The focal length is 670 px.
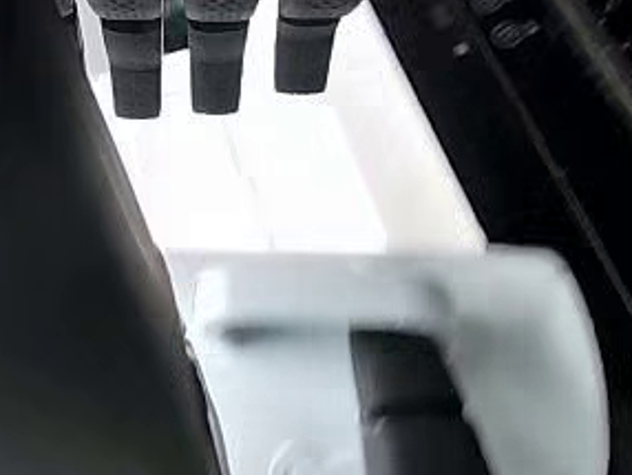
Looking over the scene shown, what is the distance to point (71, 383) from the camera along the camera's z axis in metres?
0.07

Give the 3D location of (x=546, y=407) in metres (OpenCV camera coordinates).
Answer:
(0.055, 0.041, 0.186)

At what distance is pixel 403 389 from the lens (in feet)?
0.51

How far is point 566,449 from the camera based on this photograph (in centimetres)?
19.1

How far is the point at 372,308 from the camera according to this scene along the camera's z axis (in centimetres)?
17.7

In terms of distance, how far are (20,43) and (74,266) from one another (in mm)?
23

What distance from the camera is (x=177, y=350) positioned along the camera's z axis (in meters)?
0.08

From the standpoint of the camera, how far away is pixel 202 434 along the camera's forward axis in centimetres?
9.2

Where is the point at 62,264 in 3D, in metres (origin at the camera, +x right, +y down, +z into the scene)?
(-0.025, 0.003, 0.063)

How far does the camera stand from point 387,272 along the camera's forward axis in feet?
0.60

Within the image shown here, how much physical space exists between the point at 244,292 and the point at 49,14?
123mm

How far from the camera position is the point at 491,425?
0.19 m

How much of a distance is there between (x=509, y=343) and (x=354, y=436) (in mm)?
45

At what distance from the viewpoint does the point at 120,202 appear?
6.9 centimetres

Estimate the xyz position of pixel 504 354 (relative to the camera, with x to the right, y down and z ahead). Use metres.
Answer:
(0.046, 0.028, 0.184)
